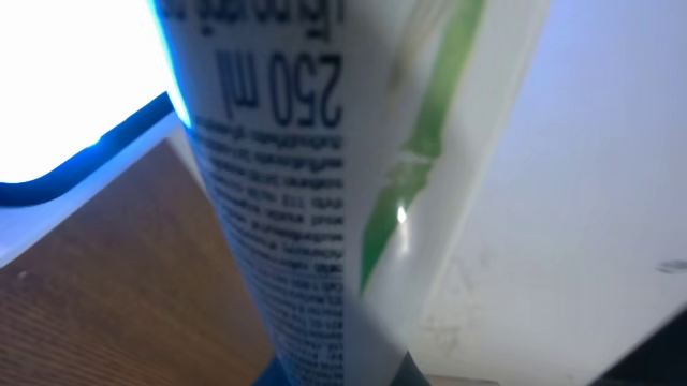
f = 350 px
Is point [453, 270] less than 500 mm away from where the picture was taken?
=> yes
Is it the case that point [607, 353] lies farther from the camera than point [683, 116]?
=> yes
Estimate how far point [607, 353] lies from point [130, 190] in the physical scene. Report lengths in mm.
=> approx. 480 mm
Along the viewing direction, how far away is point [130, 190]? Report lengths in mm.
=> approx. 201 mm
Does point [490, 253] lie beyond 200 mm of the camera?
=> yes
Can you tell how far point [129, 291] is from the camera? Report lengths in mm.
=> approx. 198 mm
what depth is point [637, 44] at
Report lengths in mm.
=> approx. 148 mm
